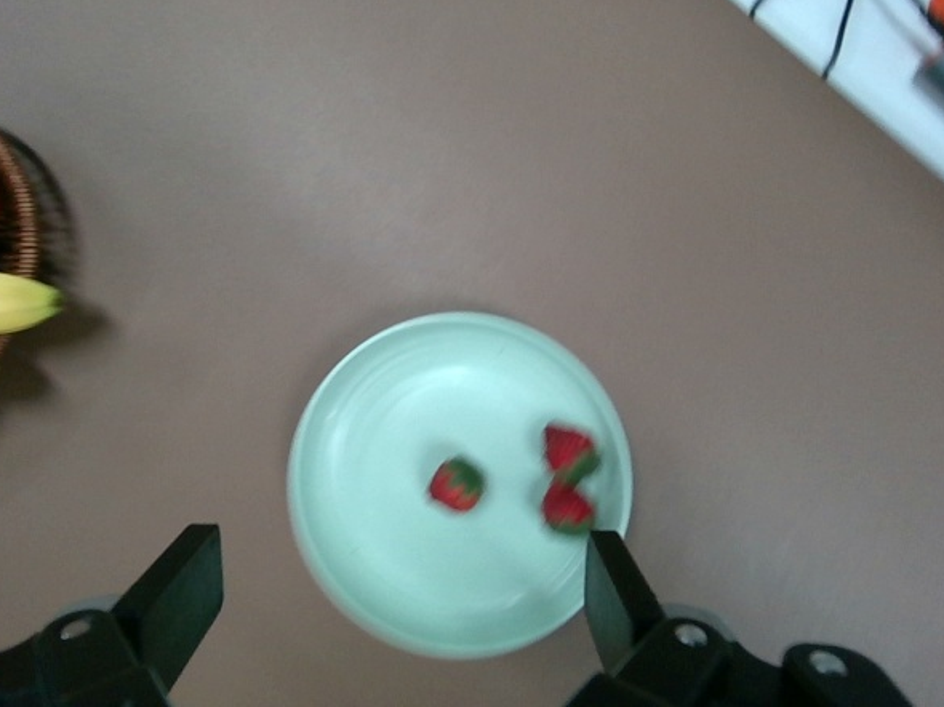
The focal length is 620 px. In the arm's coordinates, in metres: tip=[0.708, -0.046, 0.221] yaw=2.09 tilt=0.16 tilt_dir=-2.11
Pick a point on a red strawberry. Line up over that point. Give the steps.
Red strawberry: at (458, 482)
Going straight down, the gripper lands at: (456, 448)
Gap right in the image: about 0.002 m
Gap up in the image: about -0.015 m
Image right, in the arm's axes = (cos(yaw), sin(yaw)) = (cos(2.09), sin(2.09)) = (-0.496, 0.868)
Image up, in the arm's axes = (-sin(yaw), cos(yaw)) = (-0.868, -0.496)
Move = gap right * image right + gap up * image up = 0.002 * (-0.496, 0.868) + (-0.015) * (-0.868, -0.496) = (0.012, 0.009) m
New position = tip + move = (0.708, -0.046) + (0.012, 0.009) = (0.720, -0.037) m
Distance to move = sqrt(0.012^2 + 0.009^2) = 0.015 m
Lined up to begin with (within 0.02 m)? 0.015 < 0.02, so yes
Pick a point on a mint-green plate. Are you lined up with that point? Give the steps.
Mint-green plate: at (436, 579)
Going straight down, the gripper lands at: (456, 448)
Gap right in the image: about -0.015 m
Gap up in the image: about -0.080 m
Image right, in the arm's axes = (cos(yaw), sin(yaw)) = (cos(2.09), sin(2.09)) = (-0.496, 0.868)
Image up, in the arm's axes = (-sin(yaw), cos(yaw)) = (-0.868, -0.496)
Move = gap right * image right + gap up * image up = -0.015 * (-0.496, 0.868) + (-0.080) * (-0.868, -0.496) = (0.077, 0.027) m
New position = tip + move = (0.708, -0.046) + (0.077, 0.027) = (0.785, -0.019) m
Distance to move = sqrt(0.077^2 + 0.027^2) = 0.082 m
Lined up (within 0.02 m)? 0.082 >= 0.02, so no
